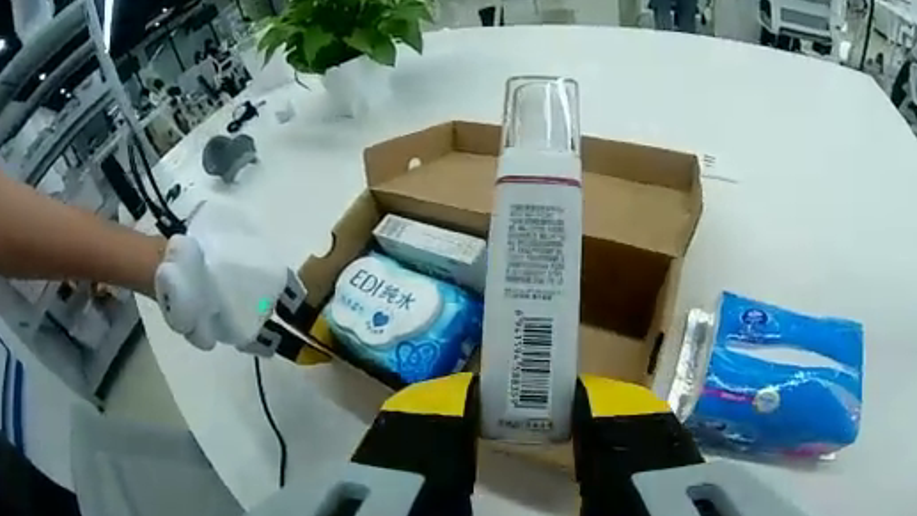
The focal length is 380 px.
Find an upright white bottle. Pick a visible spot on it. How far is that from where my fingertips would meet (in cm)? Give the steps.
Where the fingertips would meet: at (546, 363), depth: about 12.8 cm
Upright white bottle: at (531, 272), depth: about 10.3 cm
Ahead = object depth - fingertip depth = 10.3 - 12.8 = -2.5 cm
Right of the fingertips: about -0.7 cm
Down from the fingertips: about -3.8 cm
Distance = sqrt(ahead^2 + right^2 + down^2) = sqrt((-2.5)^2 + (-0.7)^2 + (-3.8)^2) = 4.6 cm
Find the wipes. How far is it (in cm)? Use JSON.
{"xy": [398, 311], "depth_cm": 27.2}
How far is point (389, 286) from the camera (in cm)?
29.2
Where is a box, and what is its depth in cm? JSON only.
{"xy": [630, 211], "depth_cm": 30.4}
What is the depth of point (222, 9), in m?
4.27
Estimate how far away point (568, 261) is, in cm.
10.3
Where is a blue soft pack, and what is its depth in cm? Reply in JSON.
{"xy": [777, 382], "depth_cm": 17.6}
